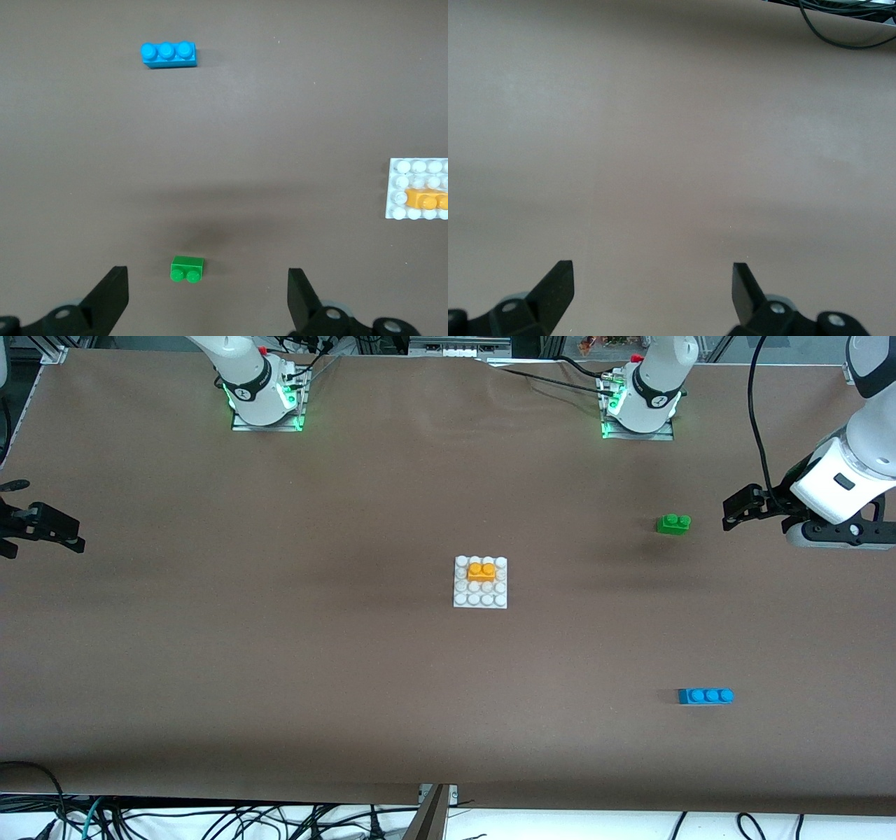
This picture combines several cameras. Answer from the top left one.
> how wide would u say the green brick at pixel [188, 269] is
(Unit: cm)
Width-wise, the green brick at pixel [188, 269] comes in at 6.4 cm.
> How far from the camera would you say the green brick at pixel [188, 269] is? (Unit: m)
The depth of the green brick at pixel [188, 269] is 0.536 m.
